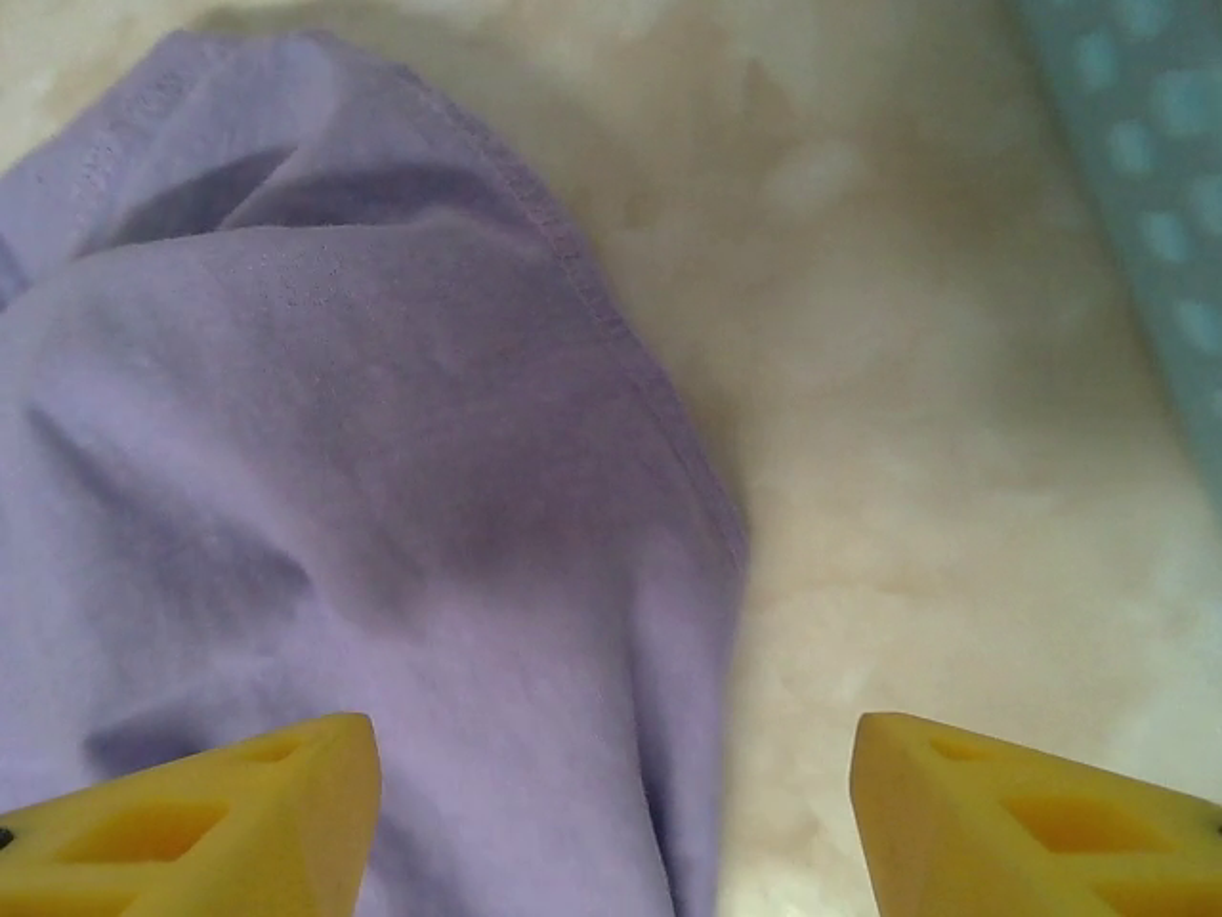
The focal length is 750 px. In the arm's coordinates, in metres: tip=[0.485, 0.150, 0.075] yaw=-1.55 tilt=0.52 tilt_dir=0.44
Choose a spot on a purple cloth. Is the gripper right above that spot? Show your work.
Purple cloth: at (346, 447)
Going straight down, the gripper lands at: (667, 671)
Error right in the image ≈ -0.049 m
Error up in the image ≈ 0.039 m
Image right, in the arm's axes = (cos(yaw), sin(yaw)) = (cos(-1.55), sin(-1.55)) = (0.021, -1.000)
Image up, in the arm's axes = (-sin(yaw), cos(yaw)) = (1.000, 0.021)
Move = error right × image right + error up × image up = -0.049 × (0.021, -1.000) + 0.039 × (1.000, 0.021) = (0.038, 0.050) m
New position = tip + move = (0.485, 0.150) + (0.038, 0.050) = (0.523, 0.200) m
Length of the move = √(0.038² + 0.050²) = 0.063 m
Lined up (within 0.02 m)? 0.063 ≥ 0.02, so no
